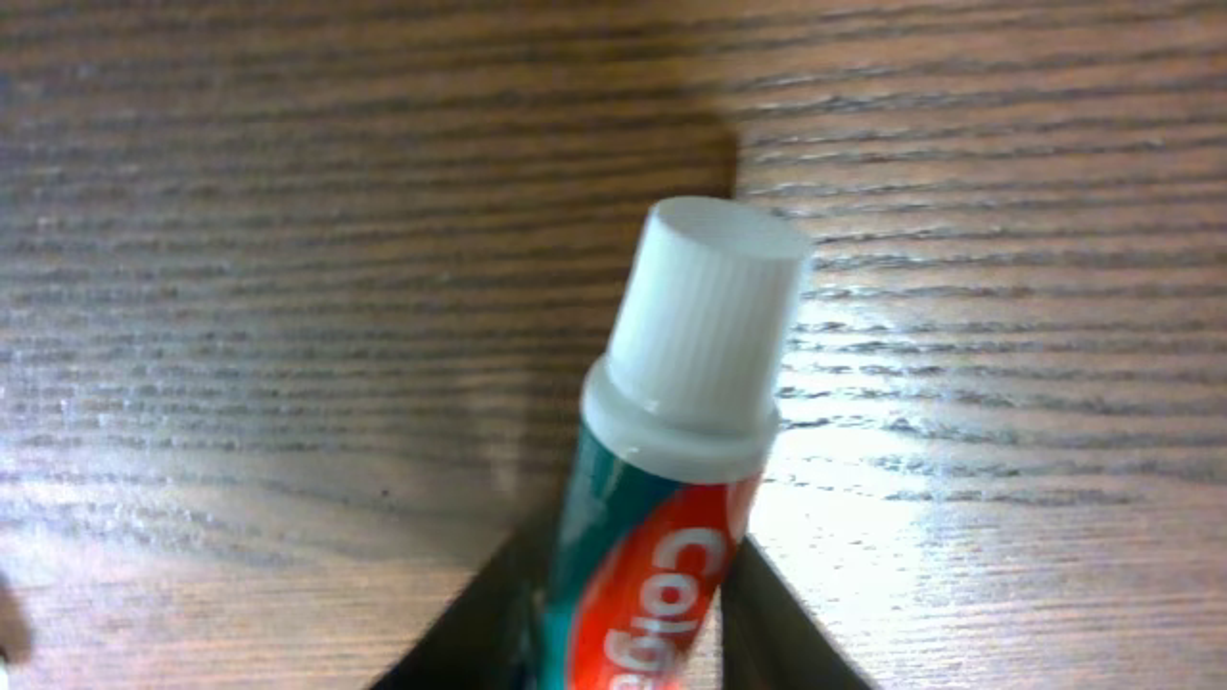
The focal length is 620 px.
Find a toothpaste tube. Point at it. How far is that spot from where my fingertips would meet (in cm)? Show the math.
Where the fingertips would meet: at (606, 571), depth ≈ 9.5 cm
Toothpaste tube: at (679, 414), depth ≈ 6.4 cm
Ahead = object depth − fingertip depth = 6.4 − 9.5 = -3.1 cm
Right of the fingertips ≈ 0.8 cm
Down from the fingertips ≈ -2.7 cm
Straight-line distance = √(ahead² + right² + down²) = √((-3.1)² + 0.8² + (-2.7)²) = 4.2 cm
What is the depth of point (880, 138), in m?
0.066
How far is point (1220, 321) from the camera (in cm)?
7.8
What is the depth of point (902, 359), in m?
0.079
